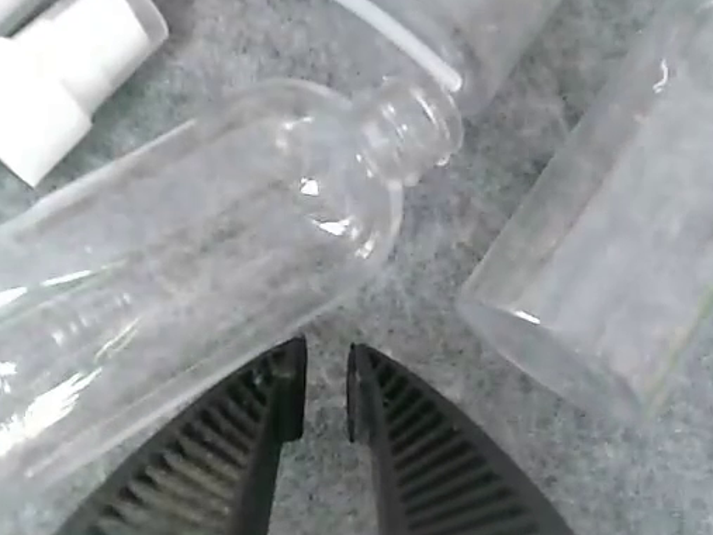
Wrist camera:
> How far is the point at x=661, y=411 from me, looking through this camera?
149 millimetres
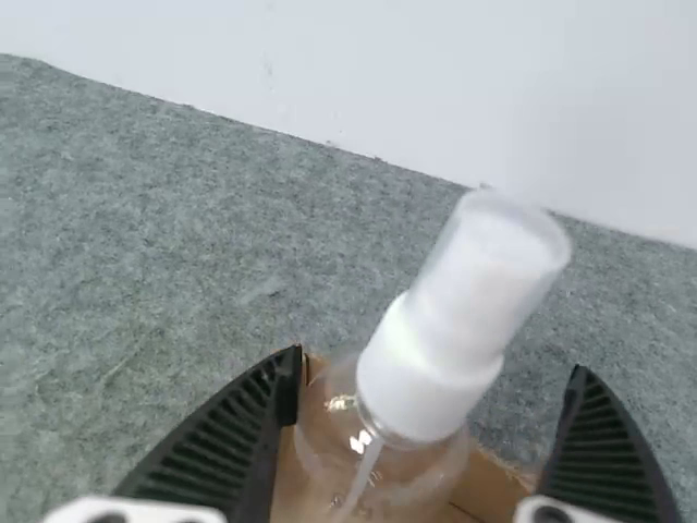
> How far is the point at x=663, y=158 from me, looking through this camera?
280 millimetres
